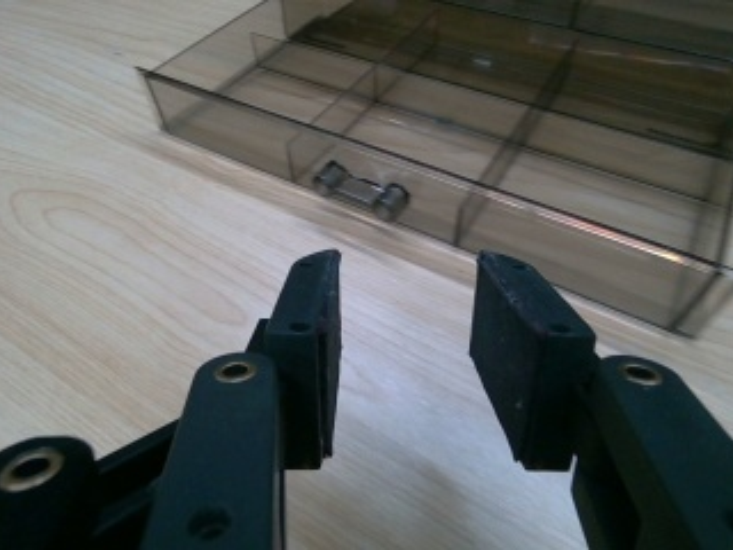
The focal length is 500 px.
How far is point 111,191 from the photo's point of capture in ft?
0.664

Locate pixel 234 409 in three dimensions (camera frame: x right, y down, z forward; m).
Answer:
(-0.016, 0.017, 0.062)

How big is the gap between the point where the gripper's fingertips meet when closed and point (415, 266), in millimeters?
60

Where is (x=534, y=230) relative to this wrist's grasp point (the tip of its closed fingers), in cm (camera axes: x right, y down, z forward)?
(4.2, -2.0, 3.9)

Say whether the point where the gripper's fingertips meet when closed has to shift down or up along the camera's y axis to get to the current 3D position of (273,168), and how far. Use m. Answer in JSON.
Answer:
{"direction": "up", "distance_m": 0.050}

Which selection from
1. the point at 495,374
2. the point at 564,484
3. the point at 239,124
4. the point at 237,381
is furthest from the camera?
the point at 239,124

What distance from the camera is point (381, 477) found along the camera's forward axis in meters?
0.125

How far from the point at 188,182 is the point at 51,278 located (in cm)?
6.3

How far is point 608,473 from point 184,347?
12.3 centimetres

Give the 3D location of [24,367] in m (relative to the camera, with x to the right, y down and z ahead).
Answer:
(-0.103, 0.028, 0.149)

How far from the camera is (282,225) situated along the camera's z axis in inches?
7.33

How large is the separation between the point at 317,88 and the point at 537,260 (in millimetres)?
151

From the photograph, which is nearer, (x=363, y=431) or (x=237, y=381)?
(x=237, y=381)

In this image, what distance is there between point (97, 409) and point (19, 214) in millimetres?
103

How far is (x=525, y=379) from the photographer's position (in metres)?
0.078

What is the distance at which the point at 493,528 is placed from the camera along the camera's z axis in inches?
4.60

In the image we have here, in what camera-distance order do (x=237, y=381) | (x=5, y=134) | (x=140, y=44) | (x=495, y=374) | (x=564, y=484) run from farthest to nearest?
1. (x=140, y=44)
2. (x=5, y=134)
3. (x=564, y=484)
4. (x=495, y=374)
5. (x=237, y=381)

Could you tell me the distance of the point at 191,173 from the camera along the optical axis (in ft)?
0.687

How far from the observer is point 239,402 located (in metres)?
0.063

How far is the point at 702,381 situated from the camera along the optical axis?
0.140 m

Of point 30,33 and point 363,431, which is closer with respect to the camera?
point 363,431

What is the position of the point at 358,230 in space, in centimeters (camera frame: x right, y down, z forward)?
(-0.3, -1.6, 18.4)

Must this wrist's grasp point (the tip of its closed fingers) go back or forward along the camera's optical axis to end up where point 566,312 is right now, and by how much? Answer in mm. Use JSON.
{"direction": "back", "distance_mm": 34}

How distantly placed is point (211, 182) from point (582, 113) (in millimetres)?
168

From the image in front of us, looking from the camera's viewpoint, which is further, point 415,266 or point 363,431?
point 415,266

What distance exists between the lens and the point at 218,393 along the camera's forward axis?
0.065m

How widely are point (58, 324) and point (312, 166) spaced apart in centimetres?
10.1
